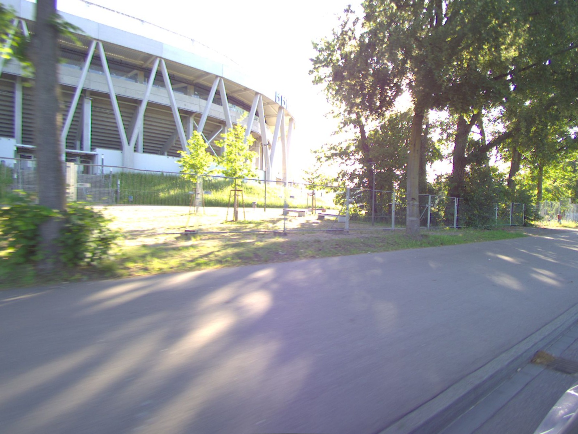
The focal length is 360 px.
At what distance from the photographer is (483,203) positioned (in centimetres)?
2456

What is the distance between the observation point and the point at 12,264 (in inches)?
221

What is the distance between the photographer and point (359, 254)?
31.1 feet

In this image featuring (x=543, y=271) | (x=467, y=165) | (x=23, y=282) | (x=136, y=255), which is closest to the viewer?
(x=23, y=282)

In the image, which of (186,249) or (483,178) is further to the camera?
(483,178)

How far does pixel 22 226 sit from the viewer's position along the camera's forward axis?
5.37m

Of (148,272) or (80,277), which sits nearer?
(80,277)

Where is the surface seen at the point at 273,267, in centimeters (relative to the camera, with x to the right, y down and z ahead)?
(-30, 98, 724)

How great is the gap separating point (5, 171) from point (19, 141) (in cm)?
1405

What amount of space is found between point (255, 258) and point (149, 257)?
7.35 ft

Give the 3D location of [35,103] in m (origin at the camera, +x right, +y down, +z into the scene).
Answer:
(-3.91, -1.69, 5.53)

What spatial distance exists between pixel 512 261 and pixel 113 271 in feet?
32.4

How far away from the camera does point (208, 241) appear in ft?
31.6

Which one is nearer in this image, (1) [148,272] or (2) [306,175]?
(1) [148,272]

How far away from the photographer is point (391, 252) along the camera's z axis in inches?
403

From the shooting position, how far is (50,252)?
567 centimetres

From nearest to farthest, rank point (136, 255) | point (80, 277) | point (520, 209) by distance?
point (80, 277) → point (136, 255) → point (520, 209)

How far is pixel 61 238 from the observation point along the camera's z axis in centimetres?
567

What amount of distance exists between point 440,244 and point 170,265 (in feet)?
32.2

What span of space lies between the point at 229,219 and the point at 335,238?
32.8 ft

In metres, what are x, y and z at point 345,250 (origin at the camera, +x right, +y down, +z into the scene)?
(1.59, 0.90, 9.99)

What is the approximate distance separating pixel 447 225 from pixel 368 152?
8.59m

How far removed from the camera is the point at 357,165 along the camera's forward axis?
97.0ft
